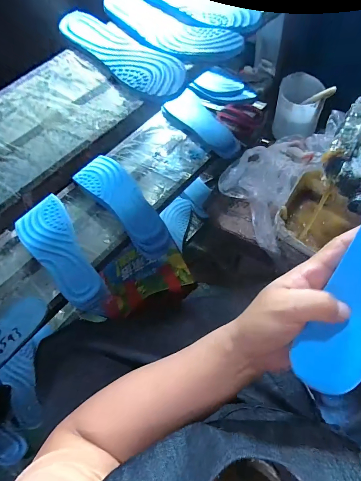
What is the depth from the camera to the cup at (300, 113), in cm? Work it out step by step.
Edge pixels: (302, 72), (290, 137)
True size across the line of sight: about 13.6 cm
Apparent size = sqrt((302 - 290)^2 + (137 - 72)^2) = 66 px
Focal length: about 280 px
Distance = focal length * true size / apparent size = 280 * 13.6 / 66 = 57.7 cm
